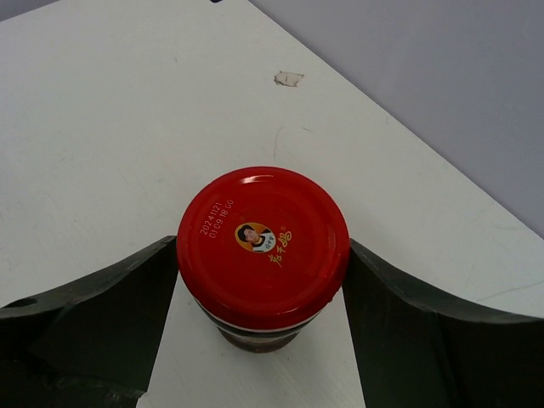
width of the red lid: 6.2 cm.
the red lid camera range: 12.1 cm.
